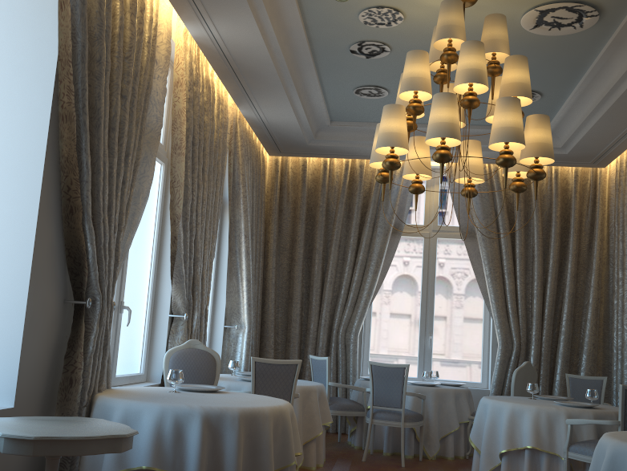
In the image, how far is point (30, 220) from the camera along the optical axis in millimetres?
4436

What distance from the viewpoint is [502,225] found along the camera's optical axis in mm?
10393

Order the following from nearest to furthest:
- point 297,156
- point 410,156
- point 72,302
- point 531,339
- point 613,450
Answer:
point 613,450
point 72,302
point 410,156
point 531,339
point 297,156

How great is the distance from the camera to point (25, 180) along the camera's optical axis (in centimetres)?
448

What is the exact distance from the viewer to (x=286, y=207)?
1101 centimetres

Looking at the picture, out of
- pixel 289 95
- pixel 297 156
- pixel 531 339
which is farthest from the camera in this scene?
pixel 297 156

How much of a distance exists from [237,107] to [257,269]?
93.1 inches

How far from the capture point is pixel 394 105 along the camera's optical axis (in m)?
5.45

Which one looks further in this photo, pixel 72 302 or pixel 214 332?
pixel 214 332

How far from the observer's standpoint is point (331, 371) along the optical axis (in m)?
10.3

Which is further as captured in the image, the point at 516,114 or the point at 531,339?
the point at 531,339

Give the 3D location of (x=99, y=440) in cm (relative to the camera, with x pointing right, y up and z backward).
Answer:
(-105, -100, -347)

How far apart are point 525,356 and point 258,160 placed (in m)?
4.72

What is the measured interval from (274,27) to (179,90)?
42.8 inches

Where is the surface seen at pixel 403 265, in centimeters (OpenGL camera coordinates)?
(219, -74, -1736)

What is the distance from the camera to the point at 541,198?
1062 centimetres

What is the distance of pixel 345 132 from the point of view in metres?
10.1

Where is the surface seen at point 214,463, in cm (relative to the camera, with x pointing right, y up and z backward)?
(-63, -144, -450)

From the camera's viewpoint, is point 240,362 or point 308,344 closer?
point 240,362

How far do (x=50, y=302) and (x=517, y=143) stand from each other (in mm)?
3470

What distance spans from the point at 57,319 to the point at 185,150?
2.70m

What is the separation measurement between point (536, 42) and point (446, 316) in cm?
1081

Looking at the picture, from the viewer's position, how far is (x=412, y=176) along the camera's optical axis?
639cm
